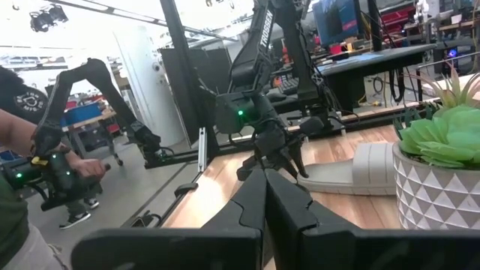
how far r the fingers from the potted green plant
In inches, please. 7.3 inches
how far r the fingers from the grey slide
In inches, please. 13.9 inches
